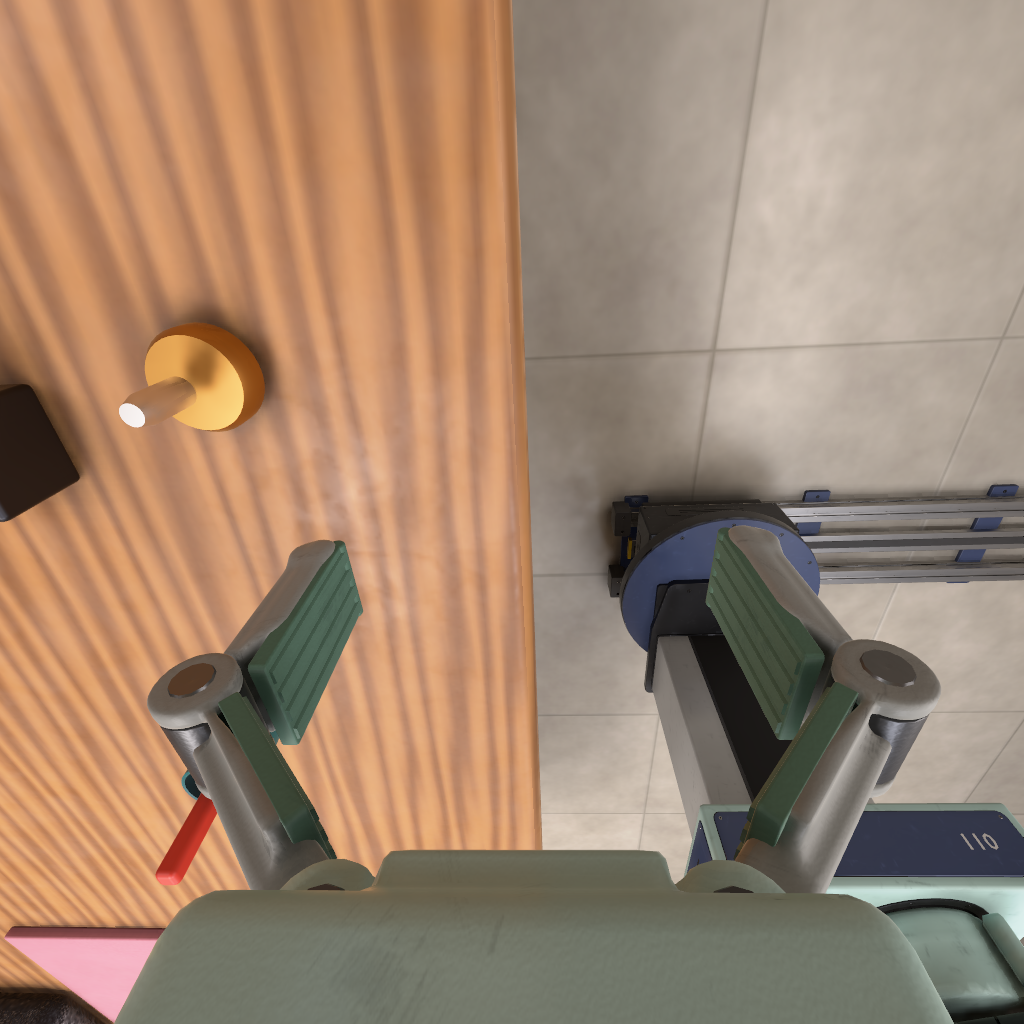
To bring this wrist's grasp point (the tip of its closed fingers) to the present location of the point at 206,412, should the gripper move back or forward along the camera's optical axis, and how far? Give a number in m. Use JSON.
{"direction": "forward", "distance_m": 0.206}

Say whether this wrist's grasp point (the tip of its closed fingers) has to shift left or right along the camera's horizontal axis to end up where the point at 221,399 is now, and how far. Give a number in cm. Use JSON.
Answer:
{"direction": "left", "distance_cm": 20.2}

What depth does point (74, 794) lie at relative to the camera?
0.639m

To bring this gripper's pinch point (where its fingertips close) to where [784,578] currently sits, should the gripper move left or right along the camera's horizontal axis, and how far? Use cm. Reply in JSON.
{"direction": "right", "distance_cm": 5.3}

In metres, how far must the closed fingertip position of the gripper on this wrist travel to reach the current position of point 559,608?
1.359

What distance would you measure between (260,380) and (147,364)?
6.7cm

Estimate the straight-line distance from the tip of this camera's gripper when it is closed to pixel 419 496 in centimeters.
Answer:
28.1

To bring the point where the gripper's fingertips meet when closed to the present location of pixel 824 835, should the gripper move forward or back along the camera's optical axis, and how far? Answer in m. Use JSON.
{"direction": "back", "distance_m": 0.066}

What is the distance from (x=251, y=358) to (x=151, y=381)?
6.6 cm

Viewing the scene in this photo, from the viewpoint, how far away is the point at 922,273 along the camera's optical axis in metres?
0.994

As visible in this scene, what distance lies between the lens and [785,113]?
87.5cm

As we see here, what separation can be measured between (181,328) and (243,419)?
0.214 feet

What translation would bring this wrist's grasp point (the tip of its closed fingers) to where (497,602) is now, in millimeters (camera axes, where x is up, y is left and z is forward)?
(-68, 18, 322)

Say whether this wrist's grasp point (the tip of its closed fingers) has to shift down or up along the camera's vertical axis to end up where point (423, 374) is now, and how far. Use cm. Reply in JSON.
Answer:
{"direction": "up", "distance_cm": 11.3}

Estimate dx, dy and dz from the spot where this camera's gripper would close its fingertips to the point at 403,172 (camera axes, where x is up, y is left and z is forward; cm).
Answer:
(21.6, 6.9, 15.8)

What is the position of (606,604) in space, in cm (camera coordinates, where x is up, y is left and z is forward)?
(-27.0, -27.6, 144.8)

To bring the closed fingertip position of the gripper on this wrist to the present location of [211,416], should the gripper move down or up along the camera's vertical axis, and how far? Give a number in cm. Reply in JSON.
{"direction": "up", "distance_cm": 8.2}

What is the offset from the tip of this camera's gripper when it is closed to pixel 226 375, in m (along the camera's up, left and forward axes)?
(0.106, 0.193, 0.193)

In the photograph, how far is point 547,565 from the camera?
1.384 meters

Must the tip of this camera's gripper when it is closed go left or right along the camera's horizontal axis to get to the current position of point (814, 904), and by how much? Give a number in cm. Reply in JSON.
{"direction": "right", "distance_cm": 2.3}
